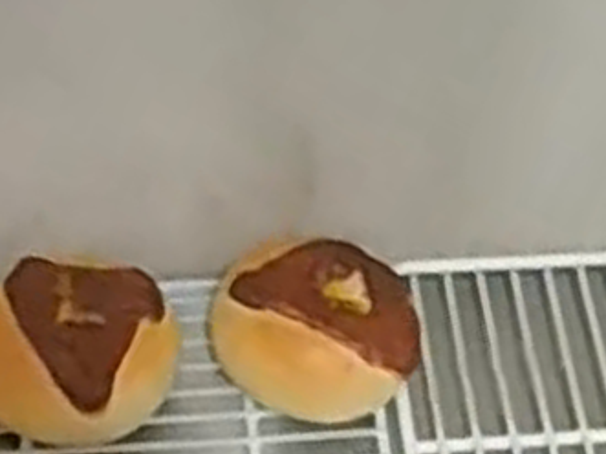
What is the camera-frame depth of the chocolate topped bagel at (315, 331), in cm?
79.2
